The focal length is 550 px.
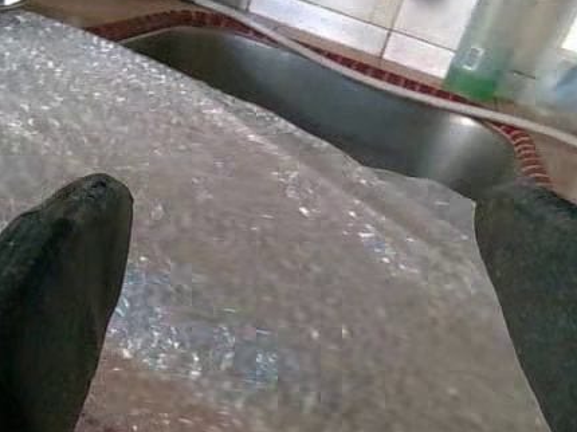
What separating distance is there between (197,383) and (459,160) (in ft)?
1.60

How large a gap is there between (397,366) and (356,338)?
16 millimetres

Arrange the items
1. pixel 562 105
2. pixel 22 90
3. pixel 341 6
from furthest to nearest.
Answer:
pixel 341 6 > pixel 562 105 > pixel 22 90

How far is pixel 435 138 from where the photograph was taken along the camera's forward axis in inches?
24.06

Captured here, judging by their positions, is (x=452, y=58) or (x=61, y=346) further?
(x=452, y=58)

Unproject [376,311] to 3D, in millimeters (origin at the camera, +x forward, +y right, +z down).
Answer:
(205, 32, 35)

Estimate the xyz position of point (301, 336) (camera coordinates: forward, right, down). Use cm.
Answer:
(19.0, 0.4, 4.1)

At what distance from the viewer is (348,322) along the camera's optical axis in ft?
0.65

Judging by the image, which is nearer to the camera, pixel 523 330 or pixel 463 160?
pixel 523 330

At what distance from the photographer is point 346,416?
17.7 centimetres

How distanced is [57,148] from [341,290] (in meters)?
0.14

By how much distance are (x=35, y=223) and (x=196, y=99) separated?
0.790 ft

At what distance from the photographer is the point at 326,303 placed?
20.2 centimetres

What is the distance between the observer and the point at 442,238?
258mm

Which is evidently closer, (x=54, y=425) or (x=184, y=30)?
(x=54, y=425)

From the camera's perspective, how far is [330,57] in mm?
627

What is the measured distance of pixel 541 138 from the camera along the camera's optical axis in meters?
0.56

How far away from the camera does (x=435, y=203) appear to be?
290 mm

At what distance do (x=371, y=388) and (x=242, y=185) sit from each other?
10.3cm

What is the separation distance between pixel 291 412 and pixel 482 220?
0.328 feet

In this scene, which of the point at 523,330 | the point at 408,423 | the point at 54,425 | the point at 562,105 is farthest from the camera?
the point at 562,105

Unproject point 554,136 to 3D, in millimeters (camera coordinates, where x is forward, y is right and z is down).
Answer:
(560, 272, -82)

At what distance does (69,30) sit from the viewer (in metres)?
0.35
